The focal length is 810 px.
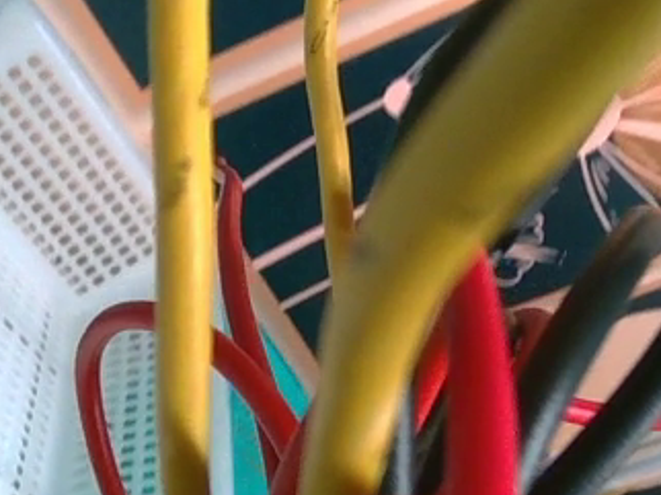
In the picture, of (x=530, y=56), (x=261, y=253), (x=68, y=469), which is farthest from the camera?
(x=261, y=253)

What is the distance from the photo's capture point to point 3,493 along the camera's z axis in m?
0.429

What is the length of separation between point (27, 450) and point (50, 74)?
0.731ft

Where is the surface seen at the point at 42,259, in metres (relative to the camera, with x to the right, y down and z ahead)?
(-0.197, 0.008, 0.546)

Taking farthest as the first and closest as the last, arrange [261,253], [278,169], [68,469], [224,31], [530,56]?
[261,253] → [278,169] → [224,31] → [68,469] → [530,56]

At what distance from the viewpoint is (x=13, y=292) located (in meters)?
0.517

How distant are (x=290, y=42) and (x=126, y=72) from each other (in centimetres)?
11.6

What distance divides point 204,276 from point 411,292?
17 mm

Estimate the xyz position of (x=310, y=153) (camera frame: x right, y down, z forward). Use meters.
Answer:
(-0.015, -0.072, 0.625)

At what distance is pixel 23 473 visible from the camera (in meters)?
0.454

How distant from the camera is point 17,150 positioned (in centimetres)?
49.9

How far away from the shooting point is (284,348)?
0.755m

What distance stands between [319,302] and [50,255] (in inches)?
10.16

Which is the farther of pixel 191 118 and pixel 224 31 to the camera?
pixel 224 31

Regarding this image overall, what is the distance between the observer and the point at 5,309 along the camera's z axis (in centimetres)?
49.9

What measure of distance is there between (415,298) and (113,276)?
0.543m

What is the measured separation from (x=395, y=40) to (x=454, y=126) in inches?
21.47

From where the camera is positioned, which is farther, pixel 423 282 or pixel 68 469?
pixel 68 469

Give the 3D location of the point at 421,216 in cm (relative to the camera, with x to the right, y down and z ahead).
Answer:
(0.6, -0.2, 5.0)

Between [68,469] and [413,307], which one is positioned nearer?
[413,307]

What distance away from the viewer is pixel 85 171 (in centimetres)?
52.1

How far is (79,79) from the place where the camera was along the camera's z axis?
48.7 centimetres

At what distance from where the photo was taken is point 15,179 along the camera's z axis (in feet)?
1.674
